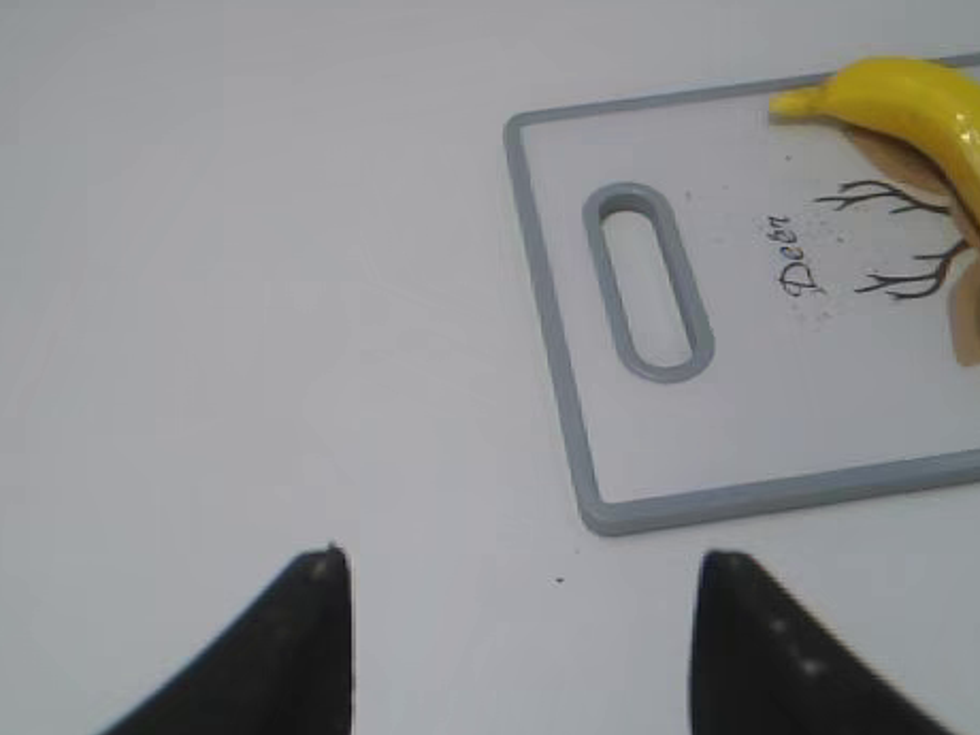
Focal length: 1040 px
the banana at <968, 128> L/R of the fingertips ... Right.
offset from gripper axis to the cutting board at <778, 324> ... 4 inches right, 3 inches down.
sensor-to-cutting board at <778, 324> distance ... 17 inches.
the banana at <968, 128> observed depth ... 18 inches.
